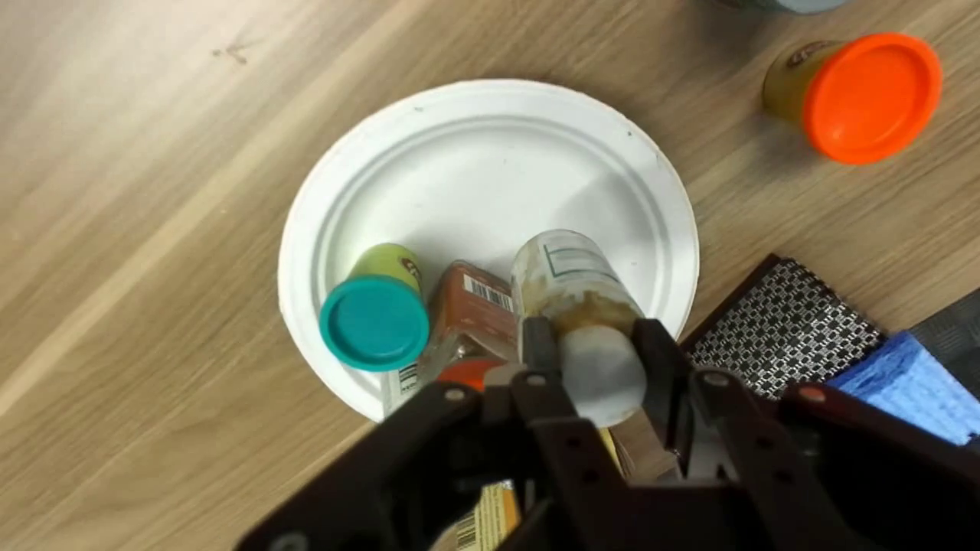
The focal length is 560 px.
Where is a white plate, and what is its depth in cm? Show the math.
Position in the image: (491, 161)
Opposite edges: (278, 290), (678, 177)
Apparent span = √((678 - 278)² + (290 - 177)²) = 416 px
Actual span ≈ 20.8 cm
Distance = focal length × actual span / apparent span = 560 × 20.8 / 416 = 28.0 cm
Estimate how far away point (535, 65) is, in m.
0.264
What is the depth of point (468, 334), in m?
0.238
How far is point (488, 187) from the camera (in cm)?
28.9
